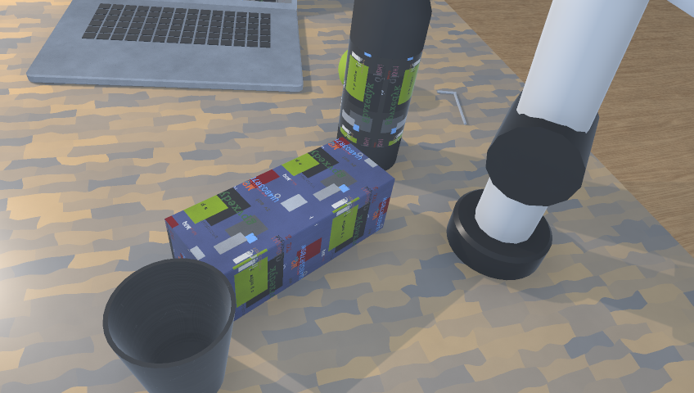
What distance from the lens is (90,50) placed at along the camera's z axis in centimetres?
67.7

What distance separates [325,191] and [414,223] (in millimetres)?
130

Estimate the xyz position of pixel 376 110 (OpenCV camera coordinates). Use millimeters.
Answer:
(31, -90, 518)

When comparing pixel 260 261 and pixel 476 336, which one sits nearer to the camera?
pixel 260 261

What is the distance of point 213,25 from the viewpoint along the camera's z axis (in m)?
0.763

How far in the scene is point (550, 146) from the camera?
1.257 ft

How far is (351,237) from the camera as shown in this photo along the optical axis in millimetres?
483

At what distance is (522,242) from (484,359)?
0.123 meters

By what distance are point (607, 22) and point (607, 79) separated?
4.9 centimetres

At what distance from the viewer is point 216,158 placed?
569 mm

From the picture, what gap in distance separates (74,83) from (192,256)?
39.2cm

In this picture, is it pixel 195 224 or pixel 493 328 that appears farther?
pixel 493 328

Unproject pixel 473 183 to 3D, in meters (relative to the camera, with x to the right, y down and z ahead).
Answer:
(0.151, -0.015, 0.590)

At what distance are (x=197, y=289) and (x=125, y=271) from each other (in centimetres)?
12.3

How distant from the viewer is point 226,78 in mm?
667

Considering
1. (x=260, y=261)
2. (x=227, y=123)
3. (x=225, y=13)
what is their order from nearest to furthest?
(x=260, y=261), (x=227, y=123), (x=225, y=13)

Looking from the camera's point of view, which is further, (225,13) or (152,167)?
(225,13)

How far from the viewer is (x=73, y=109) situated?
1.976 ft

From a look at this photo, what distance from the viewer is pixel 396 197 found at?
1.830 ft

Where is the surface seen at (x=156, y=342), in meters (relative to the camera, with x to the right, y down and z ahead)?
(-0.147, 0.113, 0.382)

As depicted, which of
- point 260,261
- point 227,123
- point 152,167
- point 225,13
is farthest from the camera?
point 225,13

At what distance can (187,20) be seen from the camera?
76.5cm

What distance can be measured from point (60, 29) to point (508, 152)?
651 millimetres
